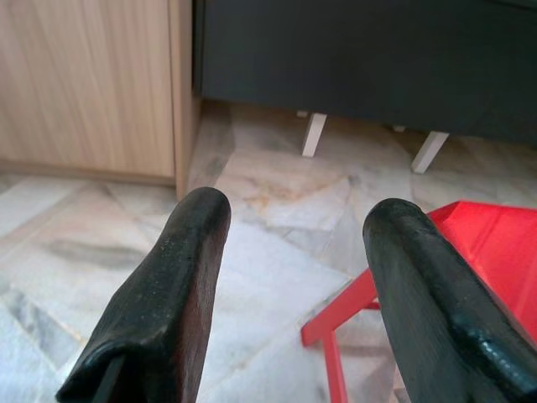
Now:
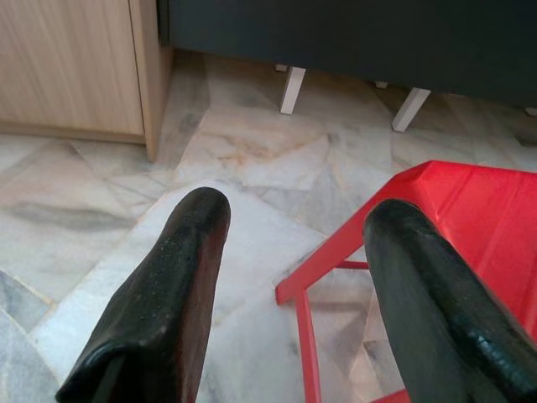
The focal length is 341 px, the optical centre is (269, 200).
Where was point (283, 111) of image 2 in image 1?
[304, 154]
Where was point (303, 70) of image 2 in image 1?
[324, 117]
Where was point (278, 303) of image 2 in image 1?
[305, 345]
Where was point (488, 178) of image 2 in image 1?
[517, 217]
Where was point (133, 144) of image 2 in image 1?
[163, 186]
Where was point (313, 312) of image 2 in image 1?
[341, 355]
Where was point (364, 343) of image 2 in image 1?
[394, 391]
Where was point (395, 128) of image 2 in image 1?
[415, 170]
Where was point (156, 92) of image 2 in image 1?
[187, 138]
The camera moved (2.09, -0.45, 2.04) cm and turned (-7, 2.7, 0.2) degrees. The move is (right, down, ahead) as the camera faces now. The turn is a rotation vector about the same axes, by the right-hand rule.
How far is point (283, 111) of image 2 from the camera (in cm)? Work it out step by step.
In image 1: (304, 154)
Lens distortion: small
With the camera's turn undone = (304, 154) rotated by (7, -2.7, -0.2) degrees = (288, 111)
Shift in x = 288 - 283 = 5 px, too small to triangulate
Depth ≈ 109.0 cm
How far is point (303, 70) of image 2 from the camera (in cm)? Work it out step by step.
In image 1: (324, 117)
Lens distortion: small
With the camera's turn undone = (324, 117) rotated by (7, -2.7, -0.2) degrees = (309, 72)
Shift in x = 309 - 303 = 6 px, too small to triangulate
Depth ≈ 96.8 cm
